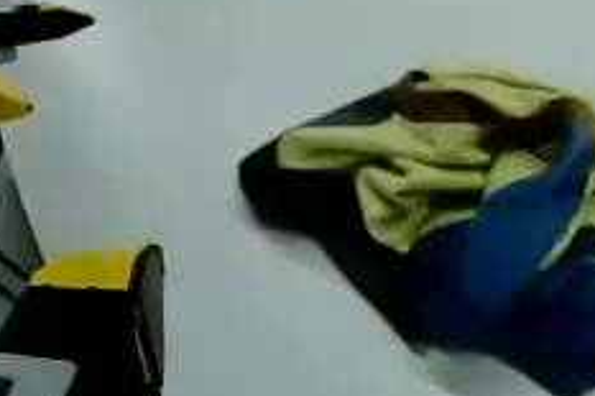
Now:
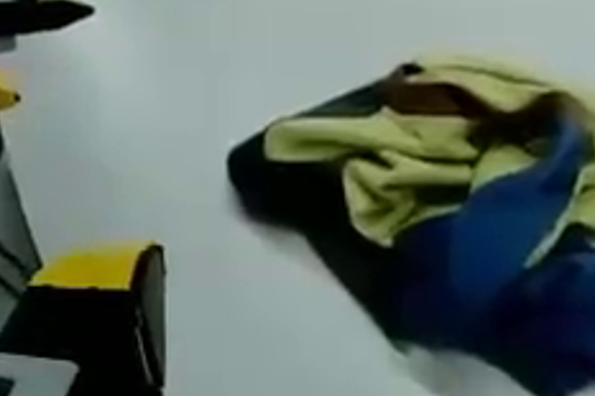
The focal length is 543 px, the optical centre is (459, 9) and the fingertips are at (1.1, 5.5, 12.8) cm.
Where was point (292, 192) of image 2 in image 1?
[303, 199]
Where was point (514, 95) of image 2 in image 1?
[524, 101]
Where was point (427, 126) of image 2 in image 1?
[439, 133]
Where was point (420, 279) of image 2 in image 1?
[437, 284]
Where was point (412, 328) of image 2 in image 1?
[430, 331]
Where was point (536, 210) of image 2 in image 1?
[548, 214]
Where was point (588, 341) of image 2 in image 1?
out of view
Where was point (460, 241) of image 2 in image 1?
[475, 245]
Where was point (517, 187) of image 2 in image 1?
[529, 192]
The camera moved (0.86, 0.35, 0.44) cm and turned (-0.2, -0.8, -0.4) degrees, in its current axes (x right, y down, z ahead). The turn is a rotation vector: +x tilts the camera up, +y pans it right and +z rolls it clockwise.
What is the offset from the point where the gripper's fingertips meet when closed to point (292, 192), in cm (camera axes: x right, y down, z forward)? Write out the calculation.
Same point in image 1: (303, 199)
Lens distortion: large, but it mostly cancels out here
Corrected for the turn = (303, 199) rotated by (0.2, 0.8, 0.4) degrees = (310, 195)
Shift in x = 310 - 292 = 18 px
Pixels from centre = 310 - 459 = -149 px
Depth = (focal length · move right - pixels from centre · move ahead) / shift = (543 · 0.86 - (-149) · 0.44) / 18 = (466.98 - (-65.56)) / 18 = 532.54 / 18 = 29.6 cm
Right of the camera ≈ -9.8 cm
Down from the camera ≈ 10.8 cm
Offset = (right, down, depth) - fingertips = (-9.8, 10.8, 29.6) - (1.1, 5.5, 12.8) = (-10.9, 5.3, 16.8) cm
Between the fingers? no
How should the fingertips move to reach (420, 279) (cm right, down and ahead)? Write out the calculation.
Same point in image 1: (437, 284)
Lens distortion: large, but it mostly cancels out here
Corrected for the turn = (437, 284) rotated by (0.2, 0.8, 0.4) degrees = (443, 281)
Shift in x = 443 - 420 = 23 px
Pixels from centre = 443 - 459 = -16 px
Depth = (focal length · move right - pixels from centre · move ahead) / shift = (543 · 0.86 - (-16) · 0.44) / 23 = (466.98 - (-7.04)) / 23 = 474.02 / 23 = 20.6 cm
Right of the camera ≈ -1.6 cm
Down from the camera ≈ 11.3 cm
Offset = (right, down, depth) - fingertips = (-1.6, 11.3, 20.6) - (1.1, 5.5, 12.8) = (-2.7, 5.8, 7.8) cm
Between the fingers? no
